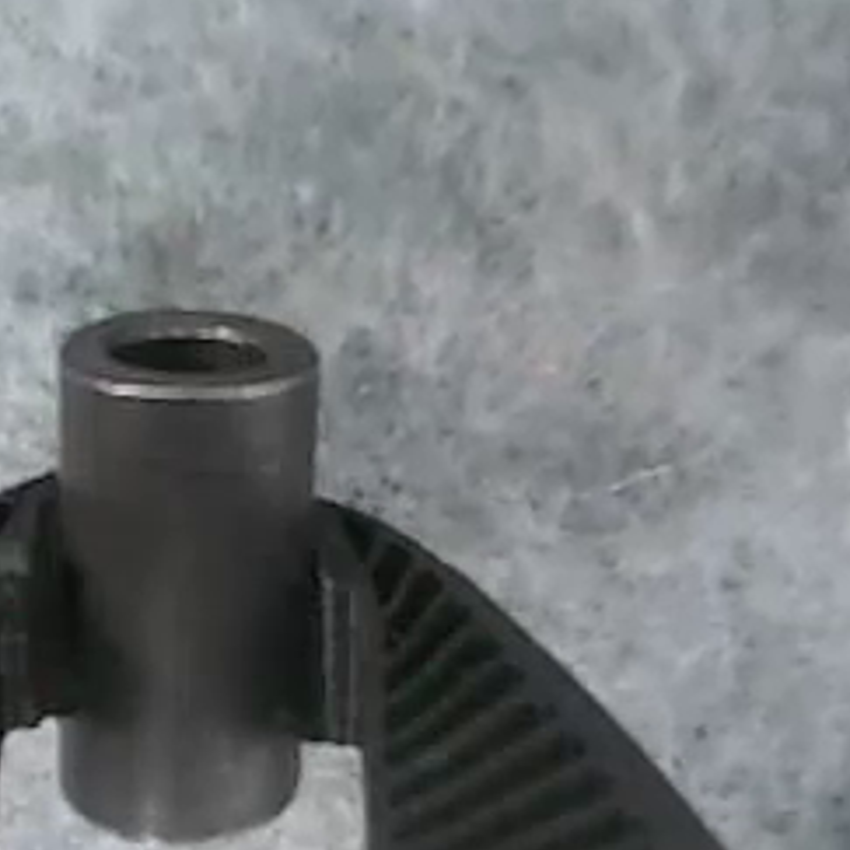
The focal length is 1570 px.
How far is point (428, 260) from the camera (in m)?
0.130
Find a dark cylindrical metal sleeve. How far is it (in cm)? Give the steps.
Pixel: (187, 438)
Edge pixels: (195, 313), (195, 841)
Size in pixels = 841 − 313 = 528 px
Physical size ≈ 3.9 cm
Depth = focal length × physical size / size in pixels = 1570 × 3.9 / 528 = 11.6 cm
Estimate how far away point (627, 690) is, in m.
0.138
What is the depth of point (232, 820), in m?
0.117
